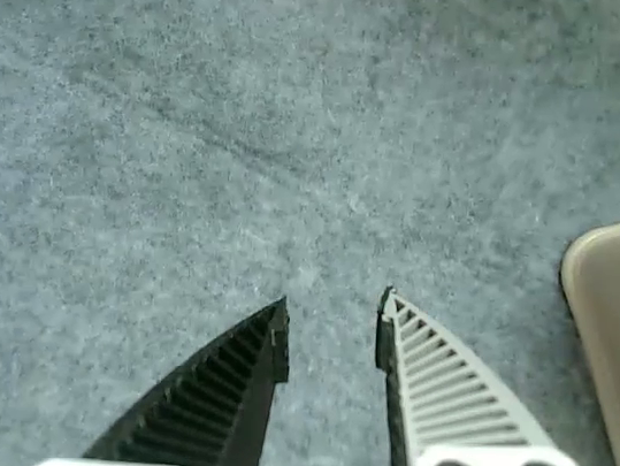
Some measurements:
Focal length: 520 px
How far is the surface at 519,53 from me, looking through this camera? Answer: about 20.2 centimetres
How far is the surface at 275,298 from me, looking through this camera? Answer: about 19.0 centimetres
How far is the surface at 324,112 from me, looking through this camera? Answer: about 19.9 centimetres
